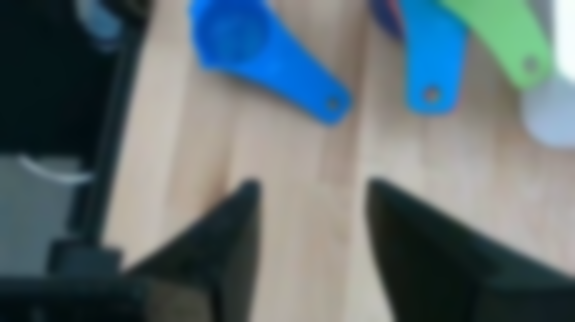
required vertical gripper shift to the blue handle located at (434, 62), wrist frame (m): up by 0.007
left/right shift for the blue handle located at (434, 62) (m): right by 0.086
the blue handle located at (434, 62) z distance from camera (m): 0.241
